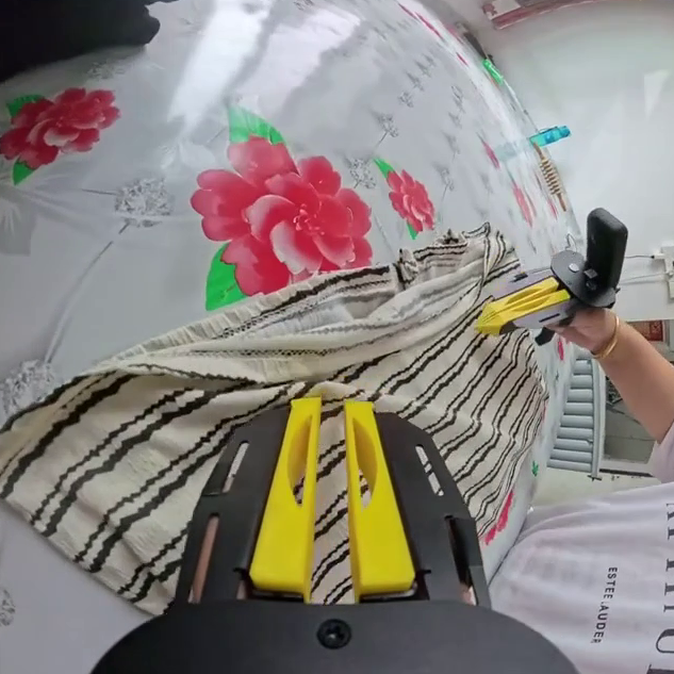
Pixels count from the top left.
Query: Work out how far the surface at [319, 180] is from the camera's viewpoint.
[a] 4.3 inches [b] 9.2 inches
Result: [b]
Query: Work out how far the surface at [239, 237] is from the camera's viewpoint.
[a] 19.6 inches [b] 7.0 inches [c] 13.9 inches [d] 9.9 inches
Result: [b]
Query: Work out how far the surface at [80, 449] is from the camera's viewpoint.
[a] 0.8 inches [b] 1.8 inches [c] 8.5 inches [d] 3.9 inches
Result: [d]
